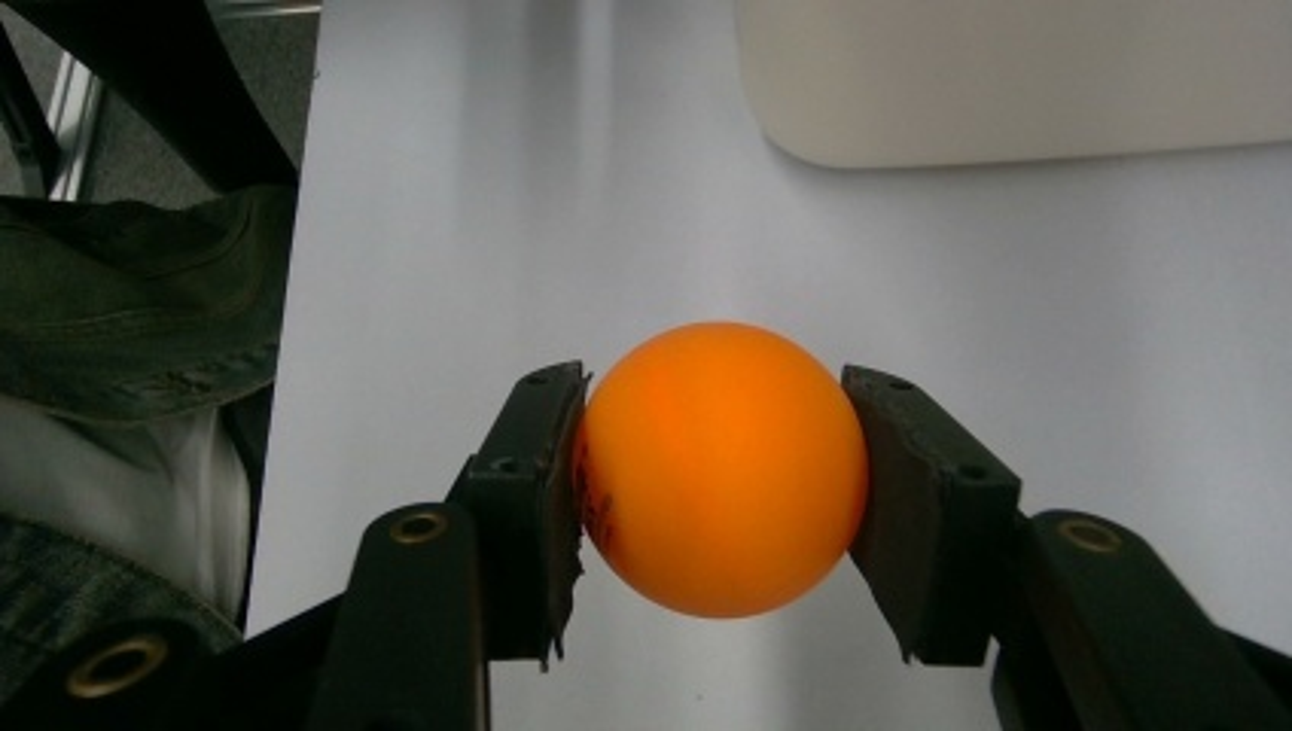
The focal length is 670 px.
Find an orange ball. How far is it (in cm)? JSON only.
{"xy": [723, 473], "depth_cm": 6.6}
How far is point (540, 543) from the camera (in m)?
0.06
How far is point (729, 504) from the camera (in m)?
0.07
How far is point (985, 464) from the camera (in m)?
0.06
